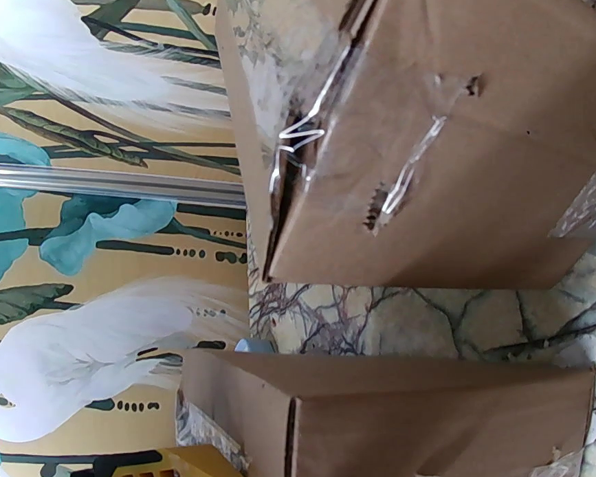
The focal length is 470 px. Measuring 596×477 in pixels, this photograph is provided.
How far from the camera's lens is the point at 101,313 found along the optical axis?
74.6cm

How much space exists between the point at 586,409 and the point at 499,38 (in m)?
0.182

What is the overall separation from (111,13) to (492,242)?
476 millimetres

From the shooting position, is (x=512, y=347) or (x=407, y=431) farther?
(x=512, y=347)

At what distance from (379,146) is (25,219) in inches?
31.77

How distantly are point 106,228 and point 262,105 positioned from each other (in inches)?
28.76

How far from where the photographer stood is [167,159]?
77.5 cm

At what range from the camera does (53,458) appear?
62.5 cm

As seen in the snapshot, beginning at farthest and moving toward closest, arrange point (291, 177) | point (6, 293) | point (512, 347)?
point (6, 293)
point (512, 347)
point (291, 177)

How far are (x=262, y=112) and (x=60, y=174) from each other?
0.753m

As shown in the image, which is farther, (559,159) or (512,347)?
(512,347)

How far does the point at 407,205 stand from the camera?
14.7 cm

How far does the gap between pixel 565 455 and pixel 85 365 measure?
731 mm

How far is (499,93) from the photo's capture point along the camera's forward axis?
4.71 inches

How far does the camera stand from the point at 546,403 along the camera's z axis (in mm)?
171

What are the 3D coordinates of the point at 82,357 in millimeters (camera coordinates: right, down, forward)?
(-367, 203, 708)

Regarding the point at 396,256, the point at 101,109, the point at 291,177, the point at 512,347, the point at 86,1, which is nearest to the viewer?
the point at 291,177

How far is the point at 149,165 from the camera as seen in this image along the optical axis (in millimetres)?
791

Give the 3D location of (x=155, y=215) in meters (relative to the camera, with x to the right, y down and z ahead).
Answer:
(-0.269, -0.043, 0.843)

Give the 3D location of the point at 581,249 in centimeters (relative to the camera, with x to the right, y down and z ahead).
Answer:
(14.3, 0.6, 19.9)

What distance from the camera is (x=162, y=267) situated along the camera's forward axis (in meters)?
0.816

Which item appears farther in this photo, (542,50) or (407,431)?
(407,431)

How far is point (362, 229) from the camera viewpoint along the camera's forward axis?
0.150 m
